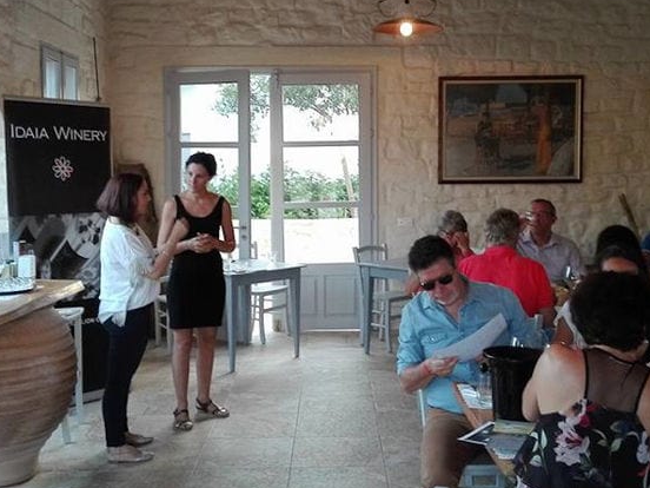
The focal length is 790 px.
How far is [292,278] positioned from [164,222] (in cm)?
182

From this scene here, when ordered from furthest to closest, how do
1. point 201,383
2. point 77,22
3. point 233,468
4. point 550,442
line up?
point 77,22 → point 201,383 → point 233,468 → point 550,442

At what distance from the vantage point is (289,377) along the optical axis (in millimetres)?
5869

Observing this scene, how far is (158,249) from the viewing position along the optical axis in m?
4.58

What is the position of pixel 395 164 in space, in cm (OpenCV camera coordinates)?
(65, -73, 721)

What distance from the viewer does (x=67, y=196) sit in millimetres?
5013

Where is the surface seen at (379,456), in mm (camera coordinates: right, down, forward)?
(295, 1134, 4290)

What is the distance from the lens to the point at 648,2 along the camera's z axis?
703 centimetres

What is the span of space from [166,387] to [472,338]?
3285 millimetres

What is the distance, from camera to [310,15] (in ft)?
23.2

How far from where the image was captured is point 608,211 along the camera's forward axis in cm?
722

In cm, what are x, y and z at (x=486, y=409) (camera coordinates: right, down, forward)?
(52, 53, 254)

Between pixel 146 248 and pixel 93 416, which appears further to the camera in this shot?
pixel 93 416

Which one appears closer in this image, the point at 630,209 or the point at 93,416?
the point at 93,416

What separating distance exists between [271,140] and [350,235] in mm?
1147

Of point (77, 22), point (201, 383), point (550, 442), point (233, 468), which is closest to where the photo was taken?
point (550, 442)

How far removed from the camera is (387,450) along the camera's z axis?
4.37m

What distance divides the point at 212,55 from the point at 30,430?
13.7ft

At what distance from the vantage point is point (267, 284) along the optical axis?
7.38m

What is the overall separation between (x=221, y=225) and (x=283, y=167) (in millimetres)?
2490

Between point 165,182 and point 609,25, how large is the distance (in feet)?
14.2

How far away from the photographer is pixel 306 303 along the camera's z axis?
7397 millimetres
